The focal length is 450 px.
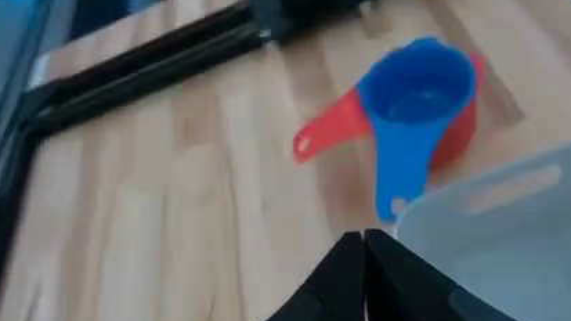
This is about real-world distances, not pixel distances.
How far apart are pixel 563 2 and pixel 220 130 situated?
0.334 m

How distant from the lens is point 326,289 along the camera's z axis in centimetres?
7.2

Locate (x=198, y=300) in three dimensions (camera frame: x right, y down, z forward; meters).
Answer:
(-0.066, 0.107, 0.343)

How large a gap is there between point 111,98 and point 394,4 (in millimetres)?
332

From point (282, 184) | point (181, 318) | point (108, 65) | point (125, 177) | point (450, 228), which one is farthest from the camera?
point (108, 65)

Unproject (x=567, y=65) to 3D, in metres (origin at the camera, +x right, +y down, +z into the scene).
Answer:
(0.223, -0.075, 0.338)

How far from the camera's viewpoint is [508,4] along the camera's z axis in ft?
1.312

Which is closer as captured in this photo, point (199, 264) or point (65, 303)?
point (199, 264)

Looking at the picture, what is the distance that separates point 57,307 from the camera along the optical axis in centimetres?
39.3

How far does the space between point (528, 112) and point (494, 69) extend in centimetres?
5.4

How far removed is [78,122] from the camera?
1.799 feet

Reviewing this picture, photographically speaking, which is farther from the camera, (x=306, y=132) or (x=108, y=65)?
(x=108, y=65)

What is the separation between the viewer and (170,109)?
496 mm

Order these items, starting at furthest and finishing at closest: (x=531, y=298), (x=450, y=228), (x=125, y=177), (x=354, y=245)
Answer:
(x=125, y=177)
(x=450, y=228)
(x=531, y=298)
(x=354, y=245)

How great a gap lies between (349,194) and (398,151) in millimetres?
73

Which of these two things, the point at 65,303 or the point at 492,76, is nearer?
the point at 492,76

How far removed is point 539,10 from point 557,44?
0.156 feet

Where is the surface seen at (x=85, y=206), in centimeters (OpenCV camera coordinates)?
(-19.7, 4.6, 45.6)

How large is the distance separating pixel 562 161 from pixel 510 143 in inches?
2.99

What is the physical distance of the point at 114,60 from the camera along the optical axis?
0.568 m

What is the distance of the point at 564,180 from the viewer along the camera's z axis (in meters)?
0.261

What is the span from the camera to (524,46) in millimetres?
365

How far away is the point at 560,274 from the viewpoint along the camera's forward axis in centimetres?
25.6
